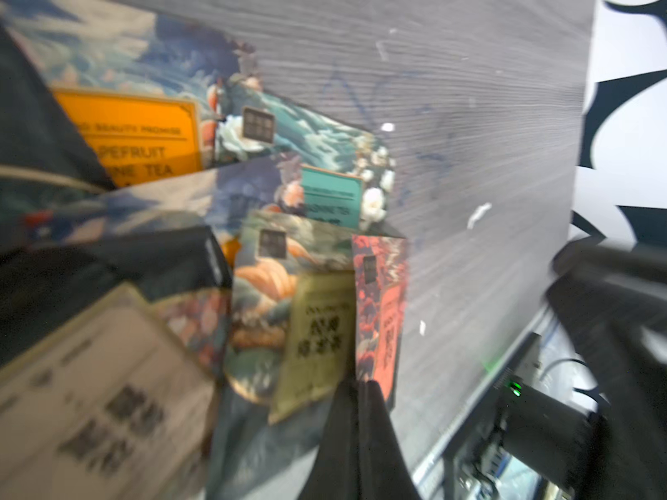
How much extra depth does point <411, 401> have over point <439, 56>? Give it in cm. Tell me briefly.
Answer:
The front-to-back separation from point <439, 56> back to point <411, 401> is 4.2 cm.
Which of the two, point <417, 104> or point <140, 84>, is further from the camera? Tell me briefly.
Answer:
Given point <417, 104> and point <140, 84>, the farther one from the lens is point <417, 104>.
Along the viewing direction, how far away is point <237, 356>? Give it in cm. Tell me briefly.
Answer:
Along the camera's viewing axis, point <237, 356> is 8.0 cm out.
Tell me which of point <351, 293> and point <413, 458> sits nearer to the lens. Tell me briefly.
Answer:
Looking at point <351, 293> and point <413, 458>, what sits nearer the lens is point <351, 293>.
